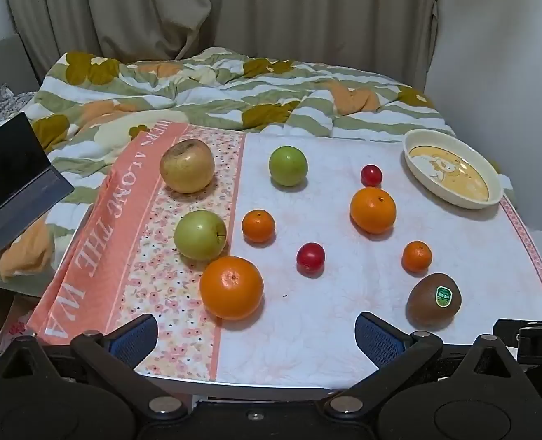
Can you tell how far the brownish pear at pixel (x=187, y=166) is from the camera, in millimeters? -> Roughly 362 mm.
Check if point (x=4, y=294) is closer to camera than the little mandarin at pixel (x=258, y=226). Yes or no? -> No.
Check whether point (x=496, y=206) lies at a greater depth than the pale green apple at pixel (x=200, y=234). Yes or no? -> Yes.
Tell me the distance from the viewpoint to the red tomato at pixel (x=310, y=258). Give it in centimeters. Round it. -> Roughly 31 cm.
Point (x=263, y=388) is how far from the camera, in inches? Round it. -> Roughly 9 in.
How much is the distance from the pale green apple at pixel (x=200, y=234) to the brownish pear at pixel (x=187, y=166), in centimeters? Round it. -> Roughly 11 cm.
